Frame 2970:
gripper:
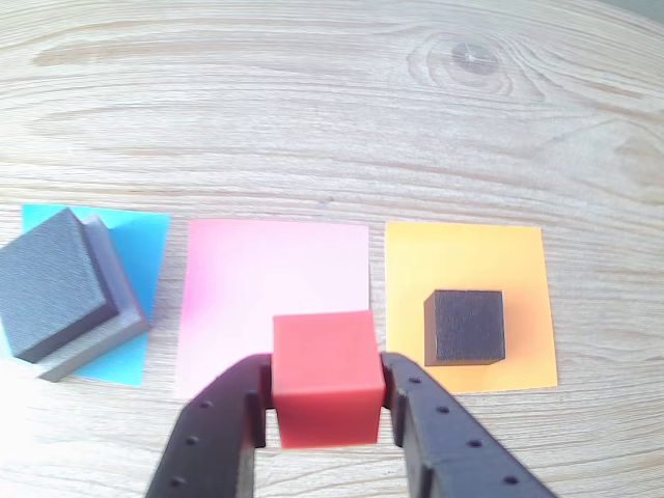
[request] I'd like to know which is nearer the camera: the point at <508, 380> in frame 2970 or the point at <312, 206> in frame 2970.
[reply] the point at <508, 380> in frame 2970
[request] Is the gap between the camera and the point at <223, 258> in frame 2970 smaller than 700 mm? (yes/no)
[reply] yes
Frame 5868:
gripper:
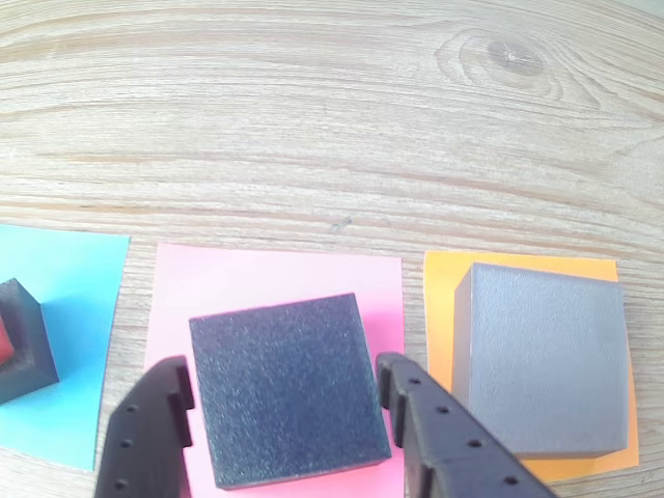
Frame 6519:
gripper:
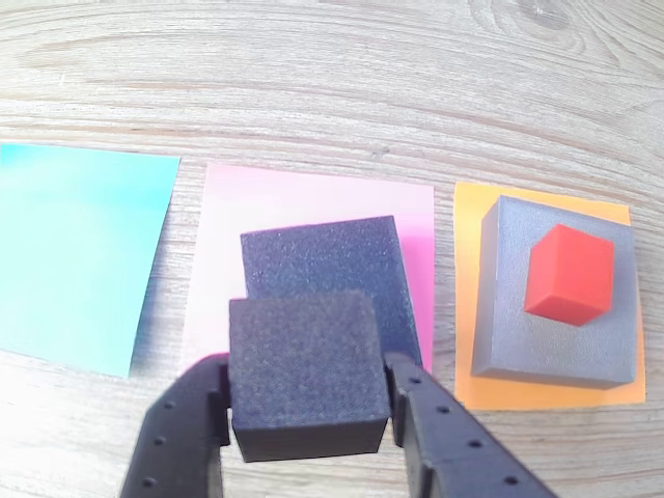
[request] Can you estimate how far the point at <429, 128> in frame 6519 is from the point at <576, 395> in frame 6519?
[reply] 174 mm
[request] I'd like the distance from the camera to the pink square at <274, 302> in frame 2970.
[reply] 282 mm
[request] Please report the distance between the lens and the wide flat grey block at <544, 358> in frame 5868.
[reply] 194 mm
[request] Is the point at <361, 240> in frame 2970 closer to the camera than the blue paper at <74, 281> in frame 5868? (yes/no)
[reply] no
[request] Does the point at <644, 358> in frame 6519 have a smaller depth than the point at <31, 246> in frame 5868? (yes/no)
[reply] yes
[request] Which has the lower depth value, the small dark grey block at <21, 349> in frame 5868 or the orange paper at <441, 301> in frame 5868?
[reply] the small dark grey block
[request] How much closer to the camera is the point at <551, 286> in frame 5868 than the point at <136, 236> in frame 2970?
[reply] 81 mm
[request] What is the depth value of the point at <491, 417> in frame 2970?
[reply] 260 mm
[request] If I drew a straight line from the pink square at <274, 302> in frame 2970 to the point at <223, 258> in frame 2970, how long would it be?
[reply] 43 mm
